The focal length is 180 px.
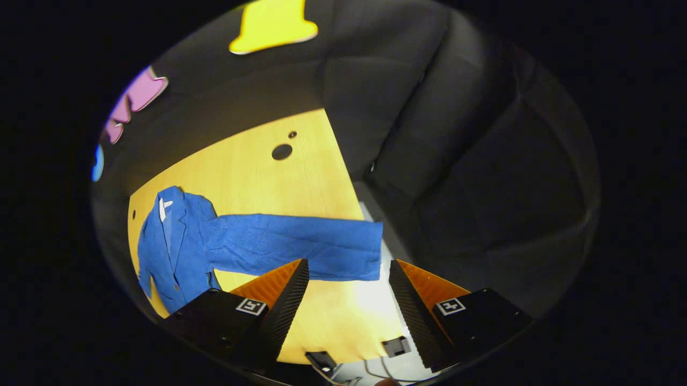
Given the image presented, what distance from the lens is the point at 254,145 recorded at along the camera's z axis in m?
0.400

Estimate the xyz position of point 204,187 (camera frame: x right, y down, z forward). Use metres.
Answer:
(-0.377, -0.029, 0.349)

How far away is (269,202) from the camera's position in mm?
337

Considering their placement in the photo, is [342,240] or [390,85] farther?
[390,85]

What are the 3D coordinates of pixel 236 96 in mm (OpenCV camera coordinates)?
(-251, -266, 273)

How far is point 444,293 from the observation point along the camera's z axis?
0.254 feet

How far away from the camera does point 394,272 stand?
13.0cm

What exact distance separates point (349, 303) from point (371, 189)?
0.869 meters

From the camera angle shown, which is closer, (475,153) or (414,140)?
(475,153)

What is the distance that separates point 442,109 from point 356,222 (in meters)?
0.402

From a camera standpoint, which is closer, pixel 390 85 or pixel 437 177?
pixel 390 85

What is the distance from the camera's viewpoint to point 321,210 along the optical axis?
13.15 inches

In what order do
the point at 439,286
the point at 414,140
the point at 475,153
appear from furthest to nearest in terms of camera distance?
the point at 414,140, the point at 475,153, the point at 439,286

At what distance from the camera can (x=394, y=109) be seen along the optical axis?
492 millimetres

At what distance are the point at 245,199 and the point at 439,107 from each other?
1.823 feet

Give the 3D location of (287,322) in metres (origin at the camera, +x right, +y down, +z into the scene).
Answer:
(-0.035, 0.087, 0.074)

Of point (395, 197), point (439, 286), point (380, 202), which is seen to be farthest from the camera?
point (380, 202)

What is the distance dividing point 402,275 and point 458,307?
5.8 centimetres

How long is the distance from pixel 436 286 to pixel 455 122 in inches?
17.98

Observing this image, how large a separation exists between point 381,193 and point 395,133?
0.461 meters

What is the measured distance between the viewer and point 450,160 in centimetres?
47.6

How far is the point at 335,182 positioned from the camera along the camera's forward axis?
0.360 metres

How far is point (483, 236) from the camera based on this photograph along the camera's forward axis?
0.407 metres
